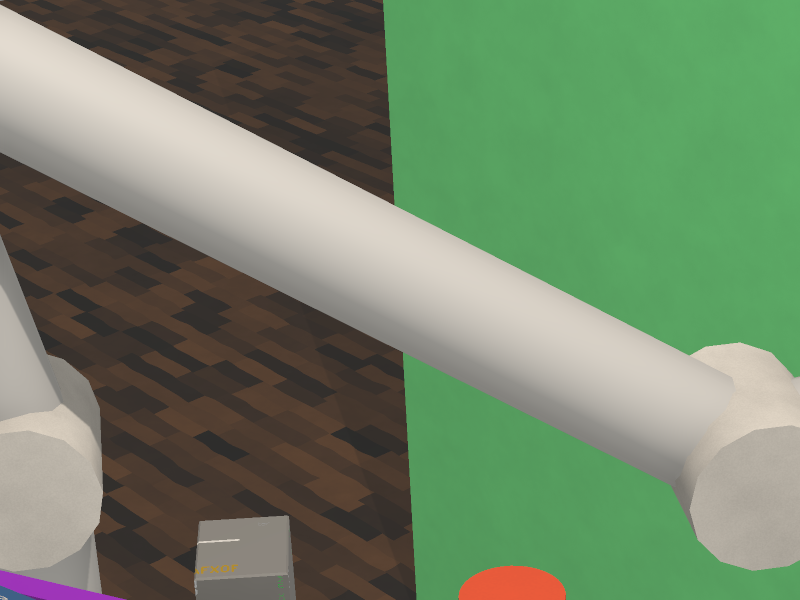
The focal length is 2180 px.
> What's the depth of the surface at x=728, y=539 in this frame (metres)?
0.94
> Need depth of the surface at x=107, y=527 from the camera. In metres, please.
2.65
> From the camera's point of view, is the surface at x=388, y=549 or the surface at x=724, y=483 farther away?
surface at x=388, y=549
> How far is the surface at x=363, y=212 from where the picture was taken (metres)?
0.91
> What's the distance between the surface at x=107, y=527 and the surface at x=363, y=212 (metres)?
1.80
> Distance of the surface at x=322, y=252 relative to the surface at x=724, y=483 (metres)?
0.20
